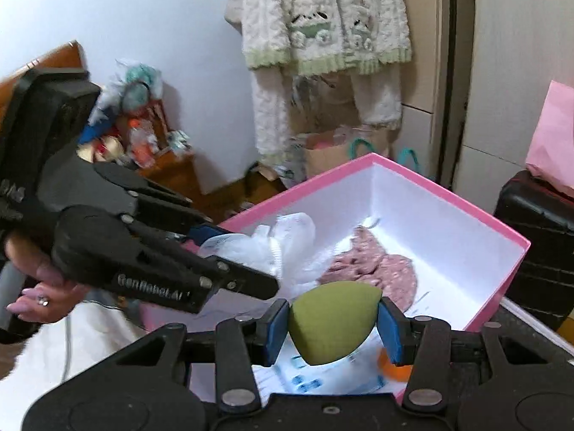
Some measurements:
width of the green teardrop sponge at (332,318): 0.044 metres.
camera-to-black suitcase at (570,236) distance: 0.624 metres.
